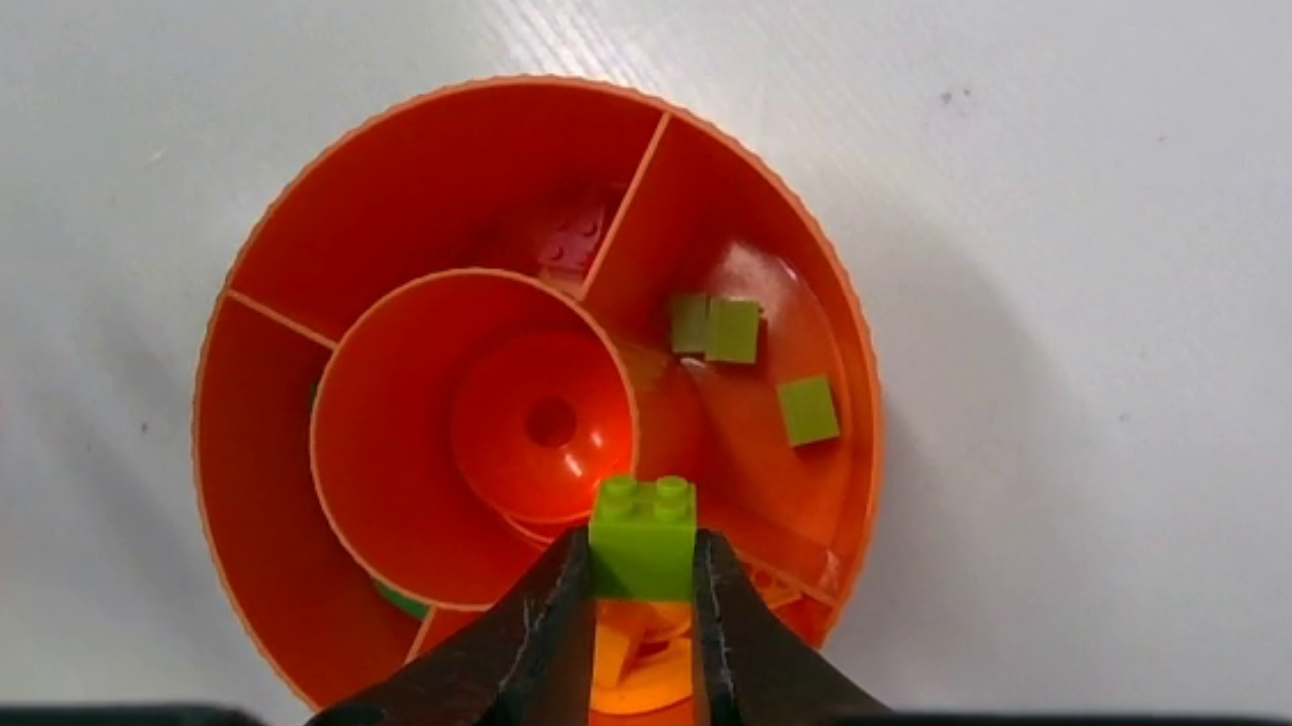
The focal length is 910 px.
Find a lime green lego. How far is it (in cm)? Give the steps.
Position in the image: (644, 522)
Edges: (589, 537), (695, 537)
Size in pixels = 695 - 589 = 106 px
Actual size: about 1.6 cm
Distance = focal length * actual size / size in pixels = 910 * 1.6 / 106 = 13.7 cm
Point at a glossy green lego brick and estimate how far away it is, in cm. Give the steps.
Position in the image: (732, 338)
Edges: (730, 360), (735, 298)
Size in pixels = sqrt((735 - 730)^2 + (360 - 298)^2) = 62 px
Actual size: about 1.6 cm
Distance = focal length * actual size / size in pixels = 910 * 1.6 / 62 = 23.5 cm
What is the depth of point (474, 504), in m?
0.216
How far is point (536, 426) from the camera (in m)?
0.220
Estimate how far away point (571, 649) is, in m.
0.106
